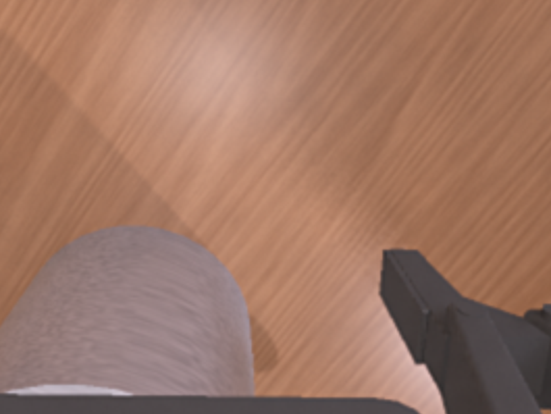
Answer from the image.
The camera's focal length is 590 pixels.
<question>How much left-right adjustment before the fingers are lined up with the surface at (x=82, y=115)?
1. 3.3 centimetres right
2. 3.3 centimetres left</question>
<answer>2</answer>
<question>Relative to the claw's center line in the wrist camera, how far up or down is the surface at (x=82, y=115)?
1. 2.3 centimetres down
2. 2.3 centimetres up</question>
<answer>2</answer>
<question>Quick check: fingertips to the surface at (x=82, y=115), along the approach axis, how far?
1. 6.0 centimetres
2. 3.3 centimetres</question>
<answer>1</answer>
